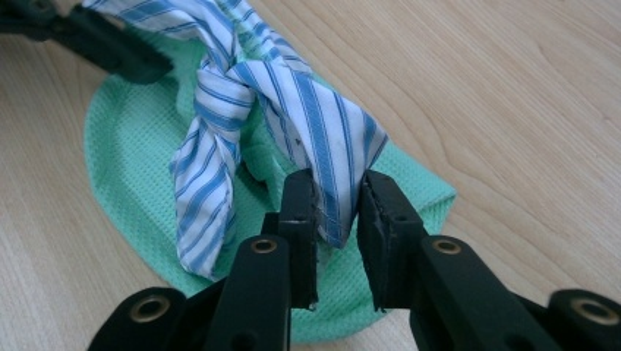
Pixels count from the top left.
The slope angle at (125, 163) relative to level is 2°.
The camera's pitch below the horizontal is 68°.
